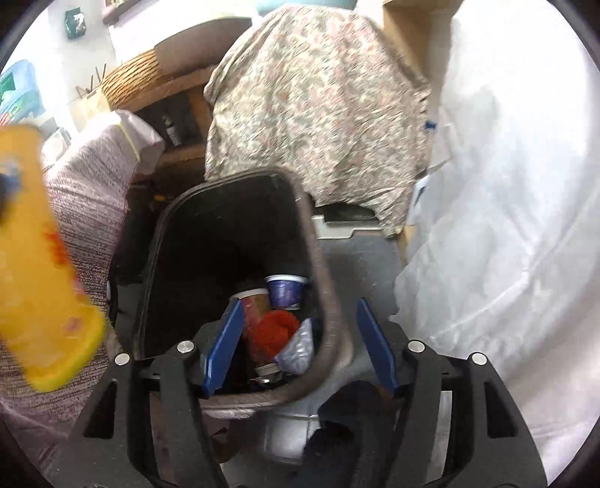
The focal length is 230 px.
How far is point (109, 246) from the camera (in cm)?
15.7
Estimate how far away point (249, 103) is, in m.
0.468
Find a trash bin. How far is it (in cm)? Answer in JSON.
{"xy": [240, 229], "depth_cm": 39.1}
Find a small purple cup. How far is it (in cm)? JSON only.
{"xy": [284, 287], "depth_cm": 46.9}
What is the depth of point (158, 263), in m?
0.253
